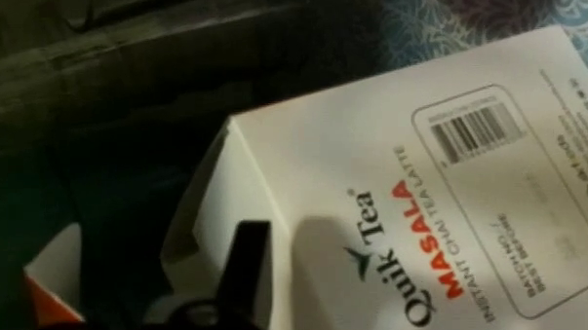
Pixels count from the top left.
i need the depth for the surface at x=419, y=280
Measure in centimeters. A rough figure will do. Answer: Looks like 18cm.
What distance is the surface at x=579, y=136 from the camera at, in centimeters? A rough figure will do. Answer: The surface at x=579, y=136 sits about 22cm away.
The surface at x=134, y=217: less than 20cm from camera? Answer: No
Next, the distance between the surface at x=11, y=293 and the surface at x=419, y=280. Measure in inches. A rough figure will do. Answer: 9in or so.
